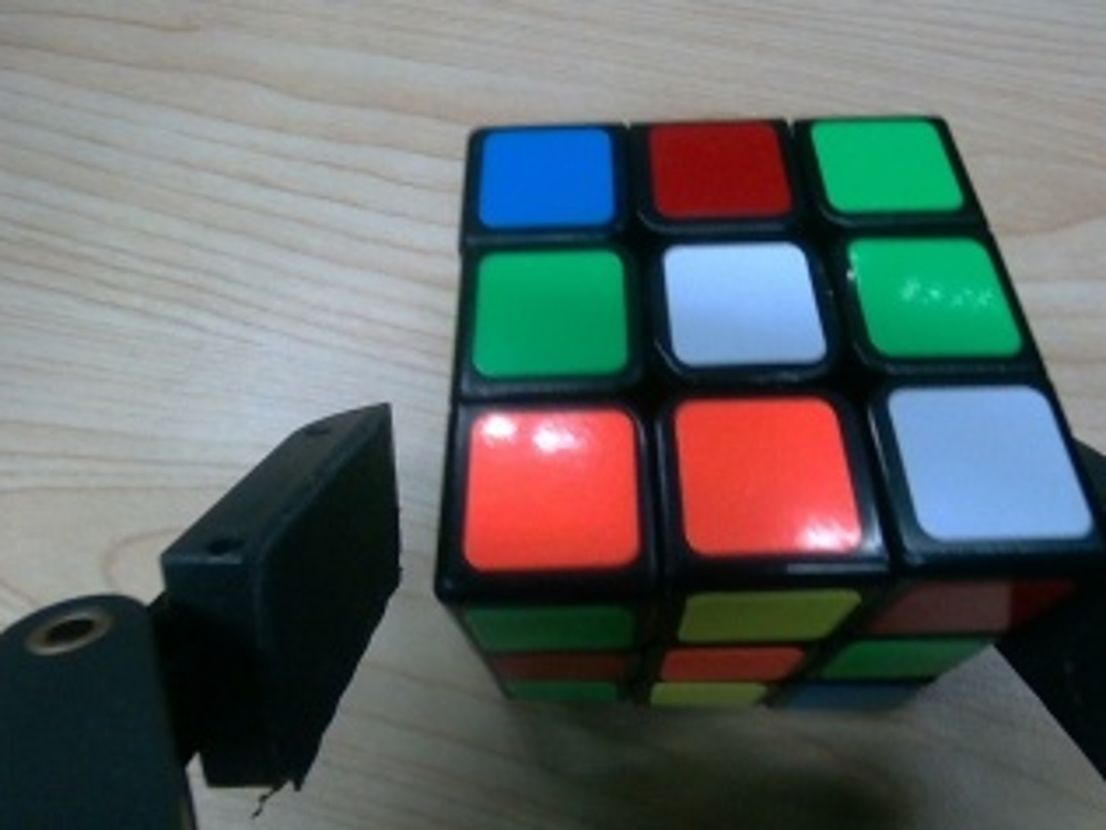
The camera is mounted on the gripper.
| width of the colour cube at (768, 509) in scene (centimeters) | 4.9 |
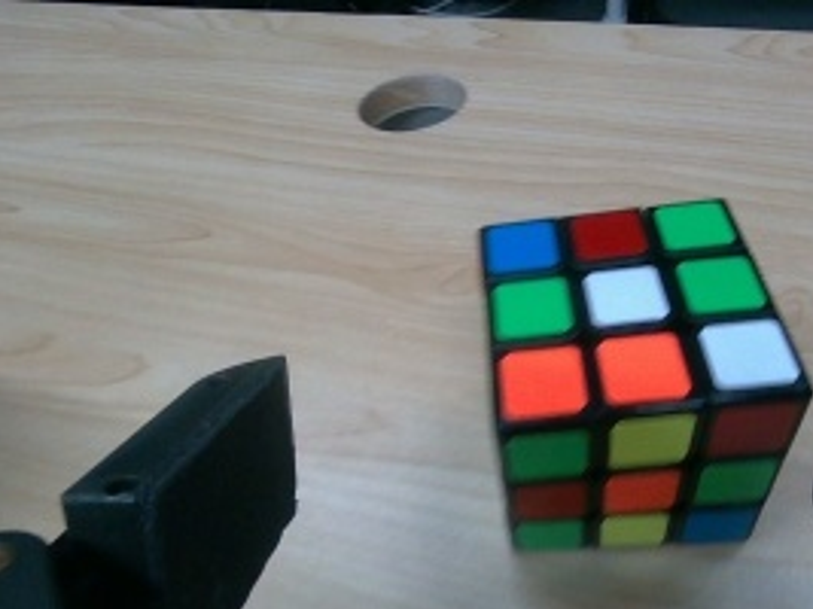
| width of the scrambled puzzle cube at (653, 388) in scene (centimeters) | 5.5 |
